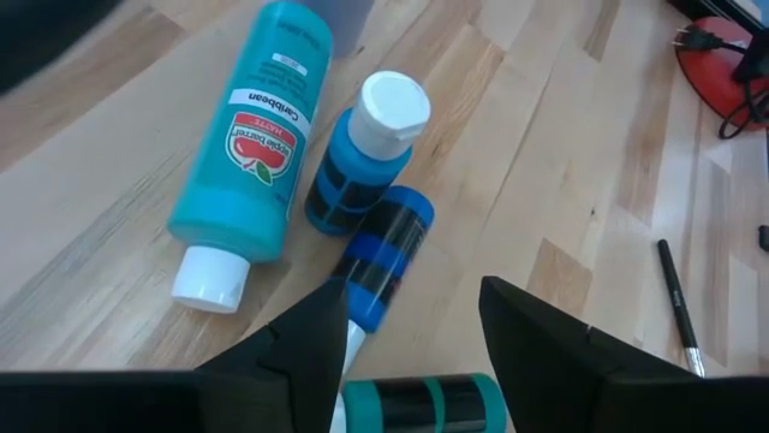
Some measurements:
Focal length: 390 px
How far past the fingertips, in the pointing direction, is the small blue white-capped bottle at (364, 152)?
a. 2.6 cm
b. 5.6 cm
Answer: b. 5.6 cm
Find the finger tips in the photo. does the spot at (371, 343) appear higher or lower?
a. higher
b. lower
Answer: b. lower
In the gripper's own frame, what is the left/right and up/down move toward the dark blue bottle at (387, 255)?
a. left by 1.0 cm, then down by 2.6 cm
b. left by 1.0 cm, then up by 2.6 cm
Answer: a. left by 1.0 cm, then down by 2.6 cm
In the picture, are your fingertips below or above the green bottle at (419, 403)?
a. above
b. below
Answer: a. above
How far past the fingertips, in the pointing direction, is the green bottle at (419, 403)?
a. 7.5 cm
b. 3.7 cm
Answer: b. 3.7 cm
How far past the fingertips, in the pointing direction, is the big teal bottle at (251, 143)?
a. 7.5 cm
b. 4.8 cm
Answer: a. 7.5 cm
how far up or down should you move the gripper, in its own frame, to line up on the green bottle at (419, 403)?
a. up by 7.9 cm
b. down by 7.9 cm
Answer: b. down by 7.9 cm
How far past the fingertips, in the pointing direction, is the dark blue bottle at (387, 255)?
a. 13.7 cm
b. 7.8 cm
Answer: b. 7.8 cm
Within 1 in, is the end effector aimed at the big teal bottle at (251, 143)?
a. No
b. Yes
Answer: a. No
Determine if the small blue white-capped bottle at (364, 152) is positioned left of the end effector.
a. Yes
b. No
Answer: a. Yes
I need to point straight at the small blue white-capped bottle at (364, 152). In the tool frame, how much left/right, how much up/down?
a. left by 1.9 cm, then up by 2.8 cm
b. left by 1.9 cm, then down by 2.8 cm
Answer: a. left by 1.9 cm, then up by 2.8 cm
